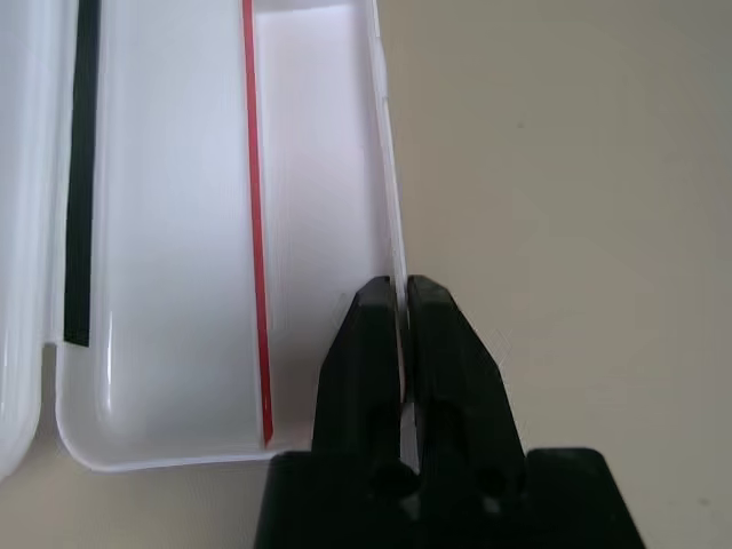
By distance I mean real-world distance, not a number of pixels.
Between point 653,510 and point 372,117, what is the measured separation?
12.8 centimetres

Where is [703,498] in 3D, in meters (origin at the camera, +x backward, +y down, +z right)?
(-0.110, 0.054, 0.083)

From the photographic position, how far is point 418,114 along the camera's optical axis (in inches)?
5.46

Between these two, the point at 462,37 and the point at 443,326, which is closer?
the point at 443,326

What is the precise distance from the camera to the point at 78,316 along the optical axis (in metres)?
0.127

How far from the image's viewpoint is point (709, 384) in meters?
0.119

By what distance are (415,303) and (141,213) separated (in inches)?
3.44

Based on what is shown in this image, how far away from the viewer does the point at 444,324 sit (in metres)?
0.094

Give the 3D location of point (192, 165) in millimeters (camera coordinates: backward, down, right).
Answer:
(-136, -34, -52)

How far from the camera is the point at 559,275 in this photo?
0.414 ft

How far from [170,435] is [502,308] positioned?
0.099 meters

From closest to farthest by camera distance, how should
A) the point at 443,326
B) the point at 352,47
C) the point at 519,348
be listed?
the point at 443,326
the point at 519,348
the point at 352,47

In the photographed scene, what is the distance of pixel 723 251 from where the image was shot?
131mm

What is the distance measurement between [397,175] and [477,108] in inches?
1.42

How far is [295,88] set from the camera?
13.9cm

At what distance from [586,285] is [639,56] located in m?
0.089

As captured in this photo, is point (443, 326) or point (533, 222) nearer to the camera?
point (443, 326)

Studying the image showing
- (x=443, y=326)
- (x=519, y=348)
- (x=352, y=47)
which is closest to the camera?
(x=443, y=326)

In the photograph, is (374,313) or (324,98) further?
(324,98)

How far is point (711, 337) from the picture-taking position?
123 millimetres

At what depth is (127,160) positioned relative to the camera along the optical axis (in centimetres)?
13.6

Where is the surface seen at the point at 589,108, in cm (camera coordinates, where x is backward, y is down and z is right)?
(-14.6, -5.5, 7.3)

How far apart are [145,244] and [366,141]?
7.2 cm
